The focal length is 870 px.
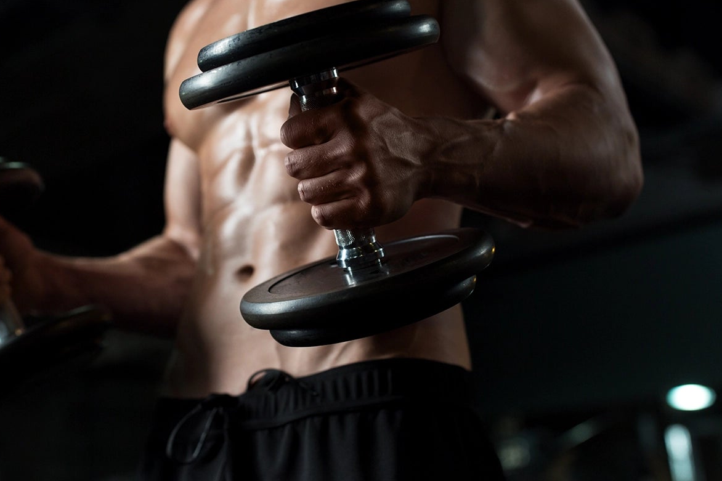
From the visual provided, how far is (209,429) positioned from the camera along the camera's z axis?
95 cm

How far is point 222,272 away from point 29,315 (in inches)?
11.6

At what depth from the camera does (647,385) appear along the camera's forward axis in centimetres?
680

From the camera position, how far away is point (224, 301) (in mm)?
1006

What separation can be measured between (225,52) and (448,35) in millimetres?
412

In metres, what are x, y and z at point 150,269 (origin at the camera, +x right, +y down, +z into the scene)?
(-0.29, 0.04, 1.19)

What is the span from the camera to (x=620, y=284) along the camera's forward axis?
720 cm

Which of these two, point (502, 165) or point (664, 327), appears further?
point (664, 327)

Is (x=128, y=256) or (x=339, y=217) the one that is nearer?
(x=339, y=217)

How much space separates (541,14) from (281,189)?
35 cm

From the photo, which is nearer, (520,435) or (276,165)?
(276,165)

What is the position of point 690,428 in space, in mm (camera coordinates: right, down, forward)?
(2287, 1312, 6170)

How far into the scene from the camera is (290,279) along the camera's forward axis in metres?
0.80

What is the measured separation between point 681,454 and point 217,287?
574 cm

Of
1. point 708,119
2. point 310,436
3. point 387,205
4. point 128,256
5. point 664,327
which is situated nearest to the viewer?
point 387,205

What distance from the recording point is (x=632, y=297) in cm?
709

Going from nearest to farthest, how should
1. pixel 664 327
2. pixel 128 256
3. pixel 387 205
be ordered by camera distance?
pixel 387 205, pixel 128 256, pixel 664 327

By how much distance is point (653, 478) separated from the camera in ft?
18.0

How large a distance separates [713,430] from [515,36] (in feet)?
19.4

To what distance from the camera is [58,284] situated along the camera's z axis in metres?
1.12

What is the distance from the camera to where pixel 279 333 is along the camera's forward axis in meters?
0.72

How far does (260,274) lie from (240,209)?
3.9 inches

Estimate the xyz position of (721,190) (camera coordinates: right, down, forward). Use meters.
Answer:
(2.70, -0.37, 6.70)
